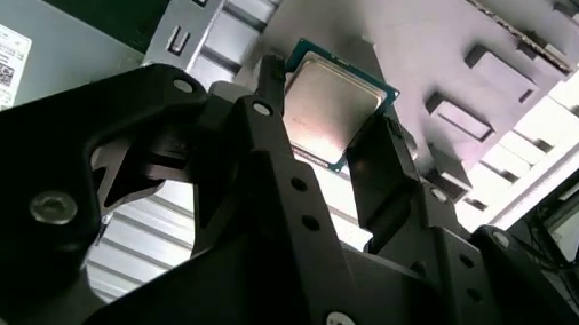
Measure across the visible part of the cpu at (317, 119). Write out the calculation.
True size ≈ 3.3 cm
Edges: (300, 150), (350, 64)
Size in the image = √((350 - 300)² + (150 - 64)²) = 99 px
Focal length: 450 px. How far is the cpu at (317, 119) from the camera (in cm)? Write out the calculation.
Depth = focal length · true size / size in the image = 450 · 3.3 / 99 = 15.0 cm
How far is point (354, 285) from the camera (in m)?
0.07
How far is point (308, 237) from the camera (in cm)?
7.7
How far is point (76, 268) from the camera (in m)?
0.07
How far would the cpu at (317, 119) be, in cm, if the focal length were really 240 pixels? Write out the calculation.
Depth = focal length · true size / size in the image = 240 · 3.3 / 99 = 8.0 cm
